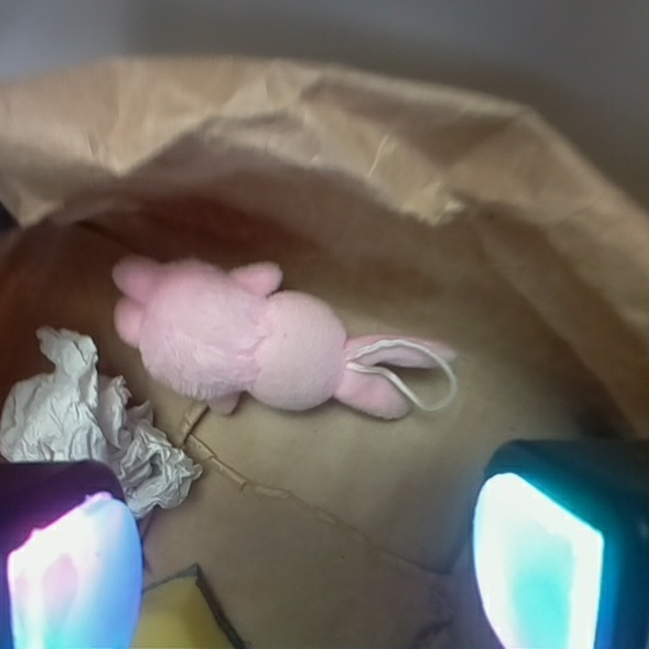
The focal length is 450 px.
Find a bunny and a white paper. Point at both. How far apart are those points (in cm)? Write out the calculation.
Bunny: pixel (217, 334), depth ≈ 13.7 cm
White paper: pixel (64, 415), depth ≈ 13.6 cm
Gap in the image plane ≈ 5.4 cm
Depth gap = 13.7 - 13.6 = 0.1 cm
Distance = sqrt(gap in the image plane^2 + depth gap^2) = sqrt(5.4^2 + 0.1^2) = 5.4 cm
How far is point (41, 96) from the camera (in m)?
0.086
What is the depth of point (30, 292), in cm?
18.6
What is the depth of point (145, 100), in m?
0.088
